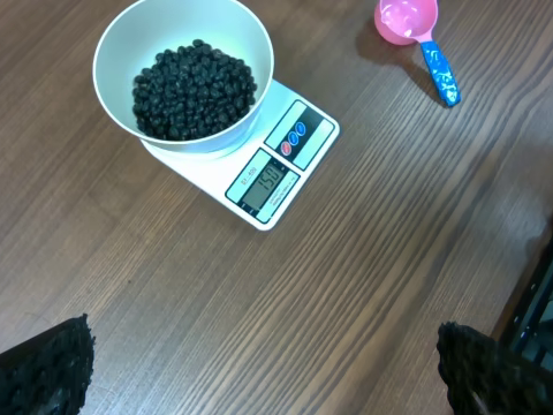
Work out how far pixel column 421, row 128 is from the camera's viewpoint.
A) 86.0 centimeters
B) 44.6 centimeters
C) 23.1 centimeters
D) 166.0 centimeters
B)
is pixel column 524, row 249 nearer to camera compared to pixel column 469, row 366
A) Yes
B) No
B)
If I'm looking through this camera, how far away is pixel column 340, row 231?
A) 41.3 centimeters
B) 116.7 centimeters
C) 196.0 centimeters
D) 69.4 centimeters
A)
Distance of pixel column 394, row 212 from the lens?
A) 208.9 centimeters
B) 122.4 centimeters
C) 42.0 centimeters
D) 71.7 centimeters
C)
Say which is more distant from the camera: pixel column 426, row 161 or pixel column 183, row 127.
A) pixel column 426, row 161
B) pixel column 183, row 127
A)
